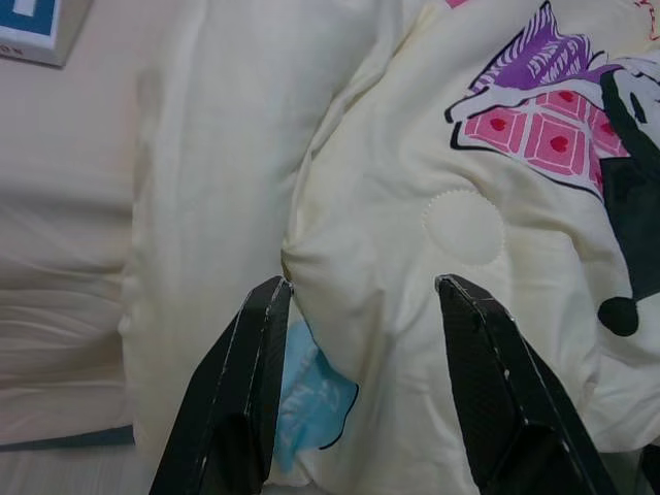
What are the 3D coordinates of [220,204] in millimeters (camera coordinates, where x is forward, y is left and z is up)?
(140, 38, 14)

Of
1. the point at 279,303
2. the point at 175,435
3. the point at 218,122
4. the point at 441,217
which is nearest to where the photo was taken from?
the point at 175,435

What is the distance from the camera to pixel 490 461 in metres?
0.075

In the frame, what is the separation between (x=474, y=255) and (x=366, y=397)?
2.96 inches

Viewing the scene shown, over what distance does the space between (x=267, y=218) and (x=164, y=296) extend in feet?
0.153

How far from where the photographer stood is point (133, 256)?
0.154 meters

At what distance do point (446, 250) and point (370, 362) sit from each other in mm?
57

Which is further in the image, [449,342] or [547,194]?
[547,194]

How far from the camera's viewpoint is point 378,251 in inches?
6.39

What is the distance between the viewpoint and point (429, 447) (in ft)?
0.544

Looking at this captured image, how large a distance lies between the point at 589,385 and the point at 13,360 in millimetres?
269

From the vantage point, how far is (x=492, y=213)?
0.624ft

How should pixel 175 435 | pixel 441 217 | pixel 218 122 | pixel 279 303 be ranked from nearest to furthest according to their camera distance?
pixel 175 435, pixel 279 303, pixel 218 122, pixel 441 217

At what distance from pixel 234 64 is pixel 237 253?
0.067 meters

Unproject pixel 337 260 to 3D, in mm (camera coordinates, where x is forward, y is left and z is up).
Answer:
(150, -1, -5)

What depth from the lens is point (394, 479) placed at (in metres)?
0.170

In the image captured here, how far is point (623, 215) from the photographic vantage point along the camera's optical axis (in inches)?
8.01

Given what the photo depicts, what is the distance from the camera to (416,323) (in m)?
0.156

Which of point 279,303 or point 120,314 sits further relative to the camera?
point 120,314

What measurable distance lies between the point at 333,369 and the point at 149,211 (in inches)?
3.60

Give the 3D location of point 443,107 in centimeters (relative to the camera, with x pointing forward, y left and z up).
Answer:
(21.1, -5.5, 7.0)

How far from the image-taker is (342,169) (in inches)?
6.83

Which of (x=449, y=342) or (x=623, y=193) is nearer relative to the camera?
(x=449, y=342)
